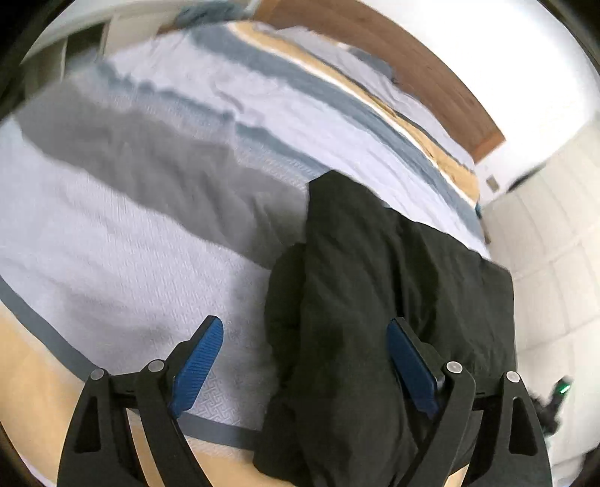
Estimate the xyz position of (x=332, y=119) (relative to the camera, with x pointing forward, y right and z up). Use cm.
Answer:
(56.3, 7.8, 38.1)

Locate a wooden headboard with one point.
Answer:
(413, 64)

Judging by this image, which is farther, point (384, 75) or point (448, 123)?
point (448, 123)

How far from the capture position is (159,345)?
17.5 cm

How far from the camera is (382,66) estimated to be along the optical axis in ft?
3.10

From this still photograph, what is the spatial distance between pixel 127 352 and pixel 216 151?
29.6 cm

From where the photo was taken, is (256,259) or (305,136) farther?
(305,136)

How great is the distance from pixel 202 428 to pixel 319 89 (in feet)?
2.89

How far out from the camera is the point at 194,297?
215 mm

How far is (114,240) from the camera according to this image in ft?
0.61

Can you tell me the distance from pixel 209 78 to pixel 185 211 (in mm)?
399

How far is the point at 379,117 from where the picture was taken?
2.648 ft

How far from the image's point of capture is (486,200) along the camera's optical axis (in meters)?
1.50

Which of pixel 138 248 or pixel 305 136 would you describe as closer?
pixel 138 248

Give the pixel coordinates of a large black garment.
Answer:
(375, 300)

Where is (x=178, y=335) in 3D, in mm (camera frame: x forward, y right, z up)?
(190, -121, -77)

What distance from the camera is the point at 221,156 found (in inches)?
12.27

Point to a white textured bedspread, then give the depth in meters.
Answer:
(113,270), 0.176 meters

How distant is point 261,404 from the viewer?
6.55 inches

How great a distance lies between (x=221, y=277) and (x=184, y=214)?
9.0cm
